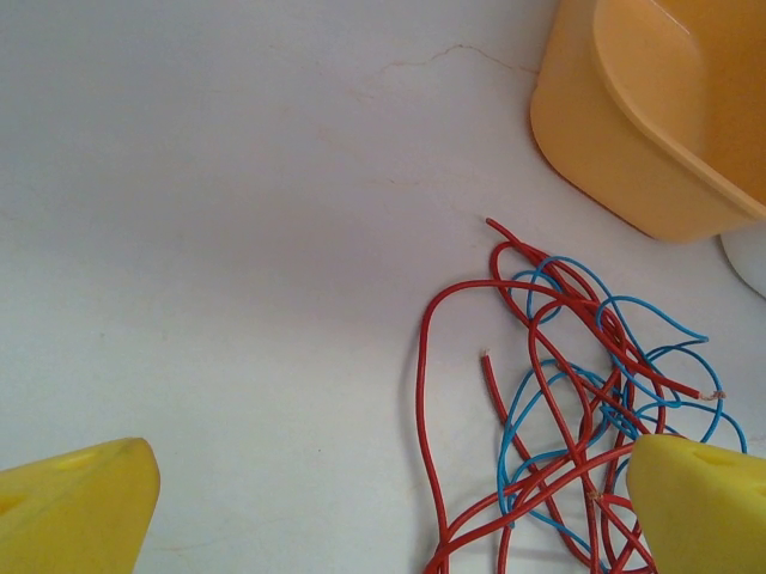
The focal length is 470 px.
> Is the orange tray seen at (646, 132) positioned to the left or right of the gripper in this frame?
right
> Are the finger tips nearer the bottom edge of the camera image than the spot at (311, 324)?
yes
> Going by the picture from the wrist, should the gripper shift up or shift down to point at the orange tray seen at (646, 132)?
up
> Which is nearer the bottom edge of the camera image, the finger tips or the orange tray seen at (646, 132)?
the finger tips
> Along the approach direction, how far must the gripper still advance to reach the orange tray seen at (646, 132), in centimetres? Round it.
16
